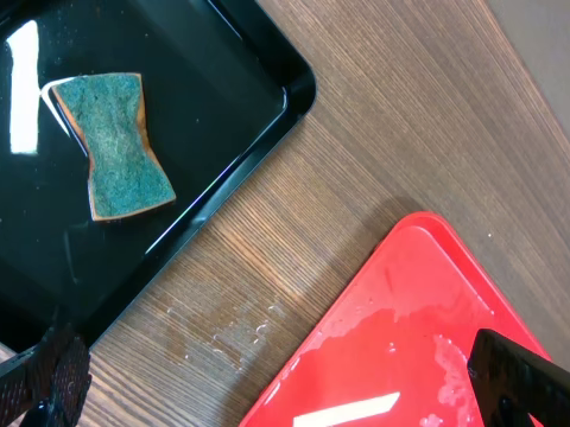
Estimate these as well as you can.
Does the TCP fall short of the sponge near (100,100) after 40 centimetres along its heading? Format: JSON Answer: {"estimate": false}
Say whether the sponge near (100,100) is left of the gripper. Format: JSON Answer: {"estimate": true}
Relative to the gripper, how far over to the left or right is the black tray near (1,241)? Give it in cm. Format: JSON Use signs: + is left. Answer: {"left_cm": 17.9}
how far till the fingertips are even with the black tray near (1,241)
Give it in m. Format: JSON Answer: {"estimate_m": 0.144}
